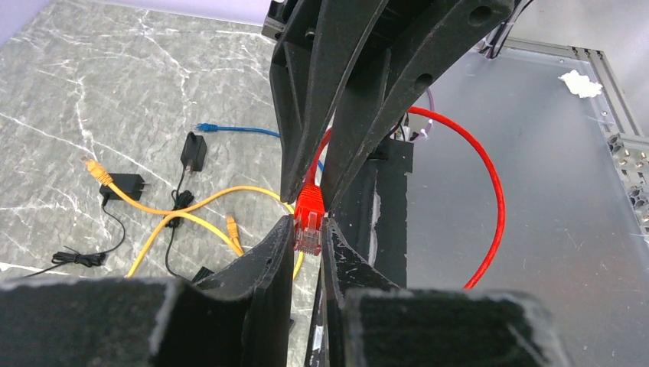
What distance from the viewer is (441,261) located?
48.0 cm

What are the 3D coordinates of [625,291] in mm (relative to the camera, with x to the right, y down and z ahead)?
(440, 155, 476)

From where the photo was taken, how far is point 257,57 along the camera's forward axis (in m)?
0.695

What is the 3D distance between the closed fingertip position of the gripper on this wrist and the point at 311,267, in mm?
331

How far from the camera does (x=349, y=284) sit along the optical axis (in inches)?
2.99

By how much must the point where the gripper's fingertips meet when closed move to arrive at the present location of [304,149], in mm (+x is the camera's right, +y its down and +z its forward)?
(-2, -34, 0)

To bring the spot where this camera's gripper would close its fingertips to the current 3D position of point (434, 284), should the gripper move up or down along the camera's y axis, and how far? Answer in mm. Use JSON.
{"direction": "down", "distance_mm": 120}

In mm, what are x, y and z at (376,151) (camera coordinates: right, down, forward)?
(91, -58, 571)

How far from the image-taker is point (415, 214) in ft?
1.696

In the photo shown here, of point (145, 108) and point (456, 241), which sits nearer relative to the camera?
point (456, 241)

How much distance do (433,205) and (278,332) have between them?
47.8 cm

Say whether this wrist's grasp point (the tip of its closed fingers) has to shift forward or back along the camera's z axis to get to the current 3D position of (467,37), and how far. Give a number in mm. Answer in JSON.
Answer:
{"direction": "back", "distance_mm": 23}

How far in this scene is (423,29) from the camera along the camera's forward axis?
0.128 m

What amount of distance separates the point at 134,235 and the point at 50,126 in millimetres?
278

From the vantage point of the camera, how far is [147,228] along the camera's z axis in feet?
1.572

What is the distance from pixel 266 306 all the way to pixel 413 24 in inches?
4.78

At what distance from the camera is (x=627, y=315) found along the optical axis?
1.505 ft

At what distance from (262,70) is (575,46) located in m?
0.844

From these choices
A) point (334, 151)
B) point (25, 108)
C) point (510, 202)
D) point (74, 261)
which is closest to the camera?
point (334, 151)

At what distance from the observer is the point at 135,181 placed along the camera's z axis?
0.491 metres

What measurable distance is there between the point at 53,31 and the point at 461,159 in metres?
0.870

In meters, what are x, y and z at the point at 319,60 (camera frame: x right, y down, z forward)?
(-0.002, -0.050, 0.131)

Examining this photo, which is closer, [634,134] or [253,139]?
[253,139]

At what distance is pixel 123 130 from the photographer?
57.1cm

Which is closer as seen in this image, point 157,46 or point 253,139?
point 253,139

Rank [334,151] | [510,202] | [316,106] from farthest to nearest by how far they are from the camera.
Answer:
[510,202]
[334,151]
[316,106]

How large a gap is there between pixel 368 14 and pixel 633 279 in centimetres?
61.2
